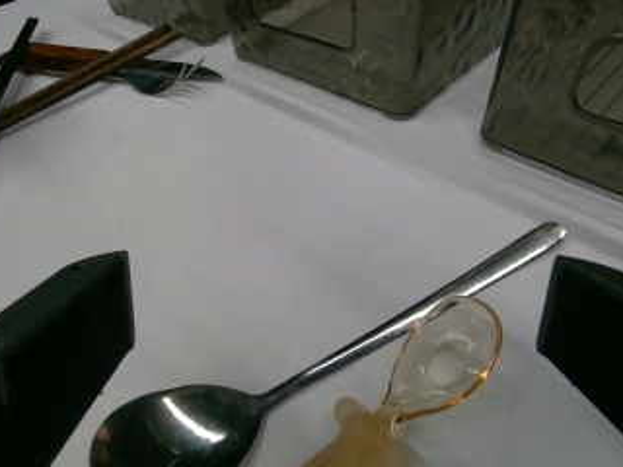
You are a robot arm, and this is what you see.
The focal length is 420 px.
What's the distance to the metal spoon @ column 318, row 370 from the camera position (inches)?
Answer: About 5.7 inches
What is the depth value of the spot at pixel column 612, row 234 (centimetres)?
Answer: About 17.2 centimetres
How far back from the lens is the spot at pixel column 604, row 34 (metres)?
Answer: About 0.153 metres
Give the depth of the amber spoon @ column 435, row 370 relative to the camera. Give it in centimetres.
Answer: About 14.1 centimetres
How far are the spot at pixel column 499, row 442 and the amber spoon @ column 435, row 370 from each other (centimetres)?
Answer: About 2.6 centimetres
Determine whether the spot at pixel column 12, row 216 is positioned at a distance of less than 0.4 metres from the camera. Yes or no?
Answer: Yes
